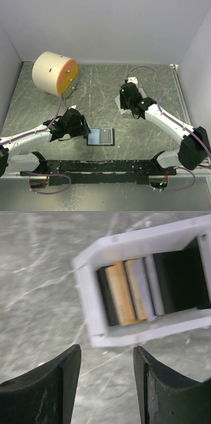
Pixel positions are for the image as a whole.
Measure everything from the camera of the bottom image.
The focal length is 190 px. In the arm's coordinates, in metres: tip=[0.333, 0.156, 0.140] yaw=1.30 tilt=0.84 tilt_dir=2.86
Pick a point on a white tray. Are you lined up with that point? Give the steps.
White tray: at (148, 239)
Going straight down, the gripper lands at: (110, 337)
Error right in the image ≈ 0.043 m
Error up in the image ≈ 0.114 m
Image right, in the arm's axes = (cos(yaw), sin(yaw)) = (cos(1.30), sin(1.30)) = (0.267, 0.964)
Image up, in the arm's axes = (-sin(yaw), cos(yaw)) = (-0.964, 0.267)
Move = error right × image right + error up × image up = 0.043 × (0.267, 0.964) + 0.114 × (-0.964, 0.267) = (-0.098, 0.072) m
Goal = tip + move = (0.333, 0.156) + (-0.098, 0.072) = (0.235, 0.228) m
Distance to move = √((-0.098)² + 0.072²) = 0.122 m
Lined up (within 0.02 m)? 0.122 ≥ 0.02, so no
